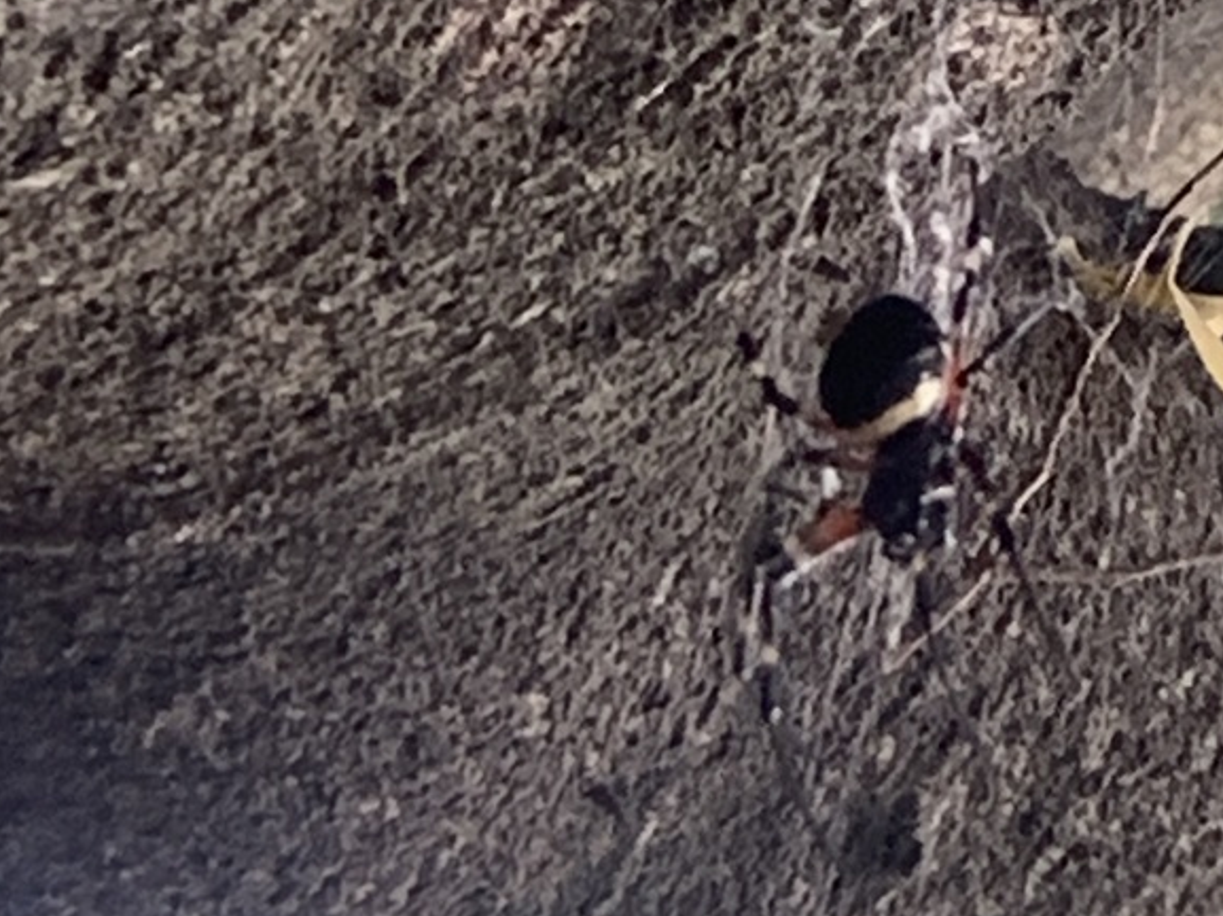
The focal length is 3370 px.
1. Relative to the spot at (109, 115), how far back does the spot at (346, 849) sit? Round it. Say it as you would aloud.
four inches
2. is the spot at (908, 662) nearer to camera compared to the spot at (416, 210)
nope
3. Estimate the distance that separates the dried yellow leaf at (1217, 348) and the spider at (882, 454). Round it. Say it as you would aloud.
two inches
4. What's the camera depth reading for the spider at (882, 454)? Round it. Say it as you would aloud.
nineteen inches
